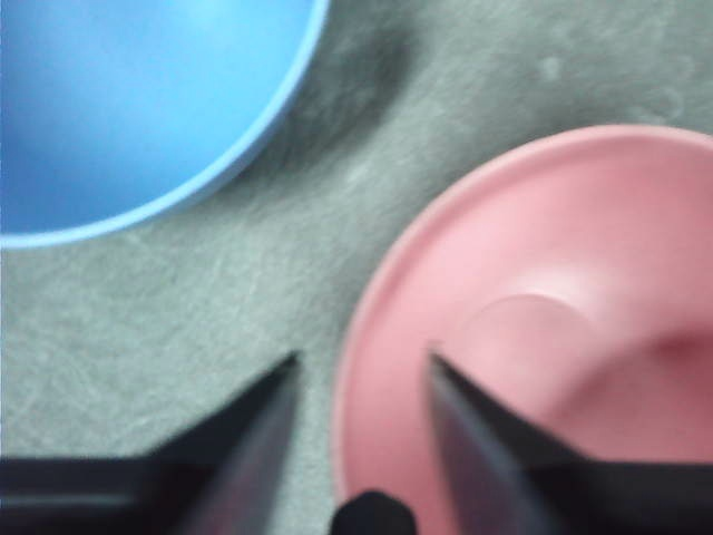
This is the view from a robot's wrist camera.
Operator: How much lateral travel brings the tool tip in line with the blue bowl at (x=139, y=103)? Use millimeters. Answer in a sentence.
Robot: The horizontal offset in the image from the tool tip to the blue bowl at (x=139, y=103) is 81 mm to the left.
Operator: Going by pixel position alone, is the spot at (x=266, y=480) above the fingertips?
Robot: No.
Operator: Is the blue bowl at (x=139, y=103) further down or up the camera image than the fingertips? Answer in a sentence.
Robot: In the camera image, the blue bowl at (x=139, y=103) appears further up.
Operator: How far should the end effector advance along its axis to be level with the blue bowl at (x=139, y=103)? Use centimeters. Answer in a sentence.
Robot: Counting only the direction the gripper points, the blue bowl at (x=139, y=103) is ahead of the jaw tips by 7 cm.
